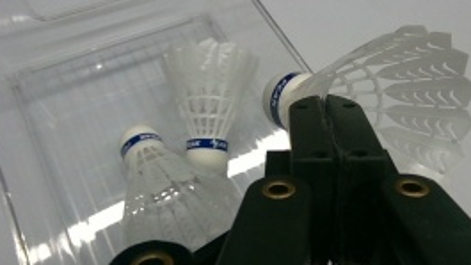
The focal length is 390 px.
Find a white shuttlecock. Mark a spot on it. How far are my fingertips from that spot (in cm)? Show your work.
Where the fingertips would meet: pixel (312, 127), depth ~ 10.8 cm
White shuttlecock: pixel (180, 201), depth ~ 22.8 cm
Forward = object depth - fingertip depth = 22.8 - 10.8 = 12.0 cm
Right of the fingertips ~ -7.3 cm
Down from the fingertips ~ 3.9 cm
Straight-line distance = sqrt(forward**2 + right**2 + down**2) = sqrt(12.0**2 + (-7.3)**2 + 3.9**2) = 14.6 cm
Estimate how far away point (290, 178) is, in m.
0.083
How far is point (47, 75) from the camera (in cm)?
27.6
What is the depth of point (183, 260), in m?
0.063
